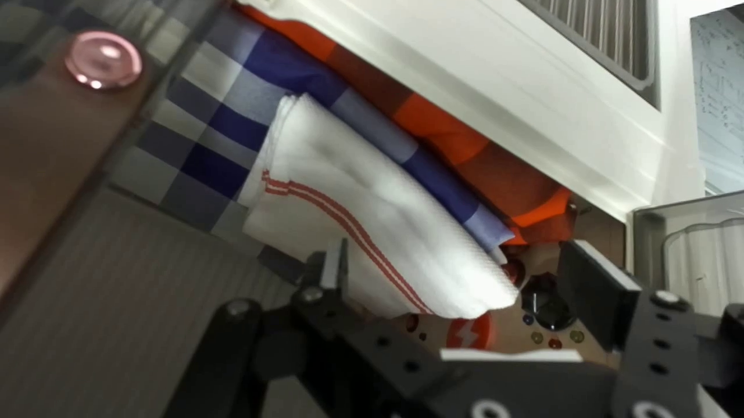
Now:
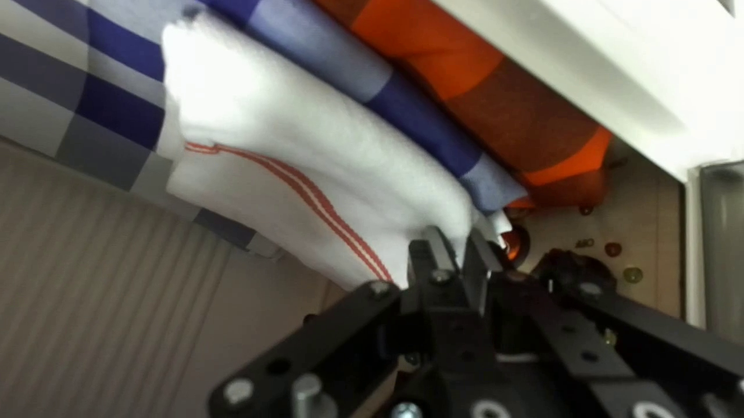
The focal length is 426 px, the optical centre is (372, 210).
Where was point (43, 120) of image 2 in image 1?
[156, 176]
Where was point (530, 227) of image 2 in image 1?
[524, 260]
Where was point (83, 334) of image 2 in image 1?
[163, 347]
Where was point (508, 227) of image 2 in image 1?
[505, 260]
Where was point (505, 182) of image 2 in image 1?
[498, 226]
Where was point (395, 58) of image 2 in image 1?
[421, 137]
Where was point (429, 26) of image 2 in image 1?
[442, 119]
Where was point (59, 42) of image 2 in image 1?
[185, 122]
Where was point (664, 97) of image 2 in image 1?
[597, 165]
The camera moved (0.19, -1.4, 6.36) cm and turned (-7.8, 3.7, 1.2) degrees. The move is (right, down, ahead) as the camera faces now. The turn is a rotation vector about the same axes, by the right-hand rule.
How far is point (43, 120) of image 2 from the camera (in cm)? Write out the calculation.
Same point in image 1: (156, 176)
Lens distortion: small
With the camera's turn undone = (156, 176) rotated by (7.8, -3.7, -1.2) degrees = (114, 119)
Parallax in x = 114 - 43 = 71 px
Pixels from centre = 114 - 372 = -258 px
Depth = (focal length * move right - pixels from centre * move ahead) / parallax = (426 * 0.19 - (-258) * 6.36) / 71 = (80.94 - (-1640.88)) / 71 = 1721.82 / 71 = 24.3 cm
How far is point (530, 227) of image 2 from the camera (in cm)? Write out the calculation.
Same point in image 1: (524, 260)
Lens distortion: small
With the camera's turn undone = (524, 260) rotated by (7.8, -3.7, -1.2) degrees = (493, 199)
Parallax in x = 493 - 530 = -37 px
Pixels from centre = 493 - 372 = 121 px
Depth = (focal length * move right - pixels from centre * move ahead) / parallax = (426 * 0.19 - 121 * 6.36) / (-37) = (80.94 - 769.56) / (-37) = -688.62 / (-37) = 18.6 cm
